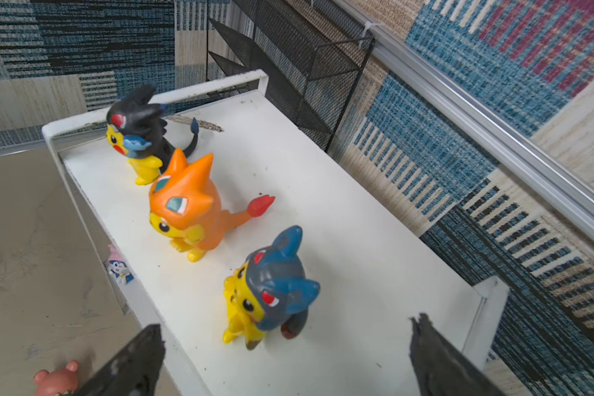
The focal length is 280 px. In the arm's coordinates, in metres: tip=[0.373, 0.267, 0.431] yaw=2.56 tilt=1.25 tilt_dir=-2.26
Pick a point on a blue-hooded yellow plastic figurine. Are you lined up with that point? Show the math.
Blue-hooded yellow plastic figurine: at (271, 294)
Where the gripper would land if it went straight down: (240, 392)
Offset right in the image ≈ 0.001 m
Offset up in the image ≈ 0.026 m
Image right, in the arm's axes = (cos(yaw), sin(yaw)) = (cos(2.56), sin(2.56)) = (-0.836, 0.549)
Image up, in the arm's axes = (-sin(yaw), cos(yaw)) = (-0.549, -0.836)
Move = offset right × image right + offset up × image up = 0.001 × (-0.836, 0.549) + 0.026 × (-0.549, -0.836) = (-0.015, -0.021) m
Target = tip + move = (0.373, 0.267) + (-0.015, -0.021) = (0.358, 0.246) m
Length of the move = √((-0.015)² + (-0.021)²) = 0.026 m
Lined up (within 0.02 m)? 0.026 ≥ 0.02, so no
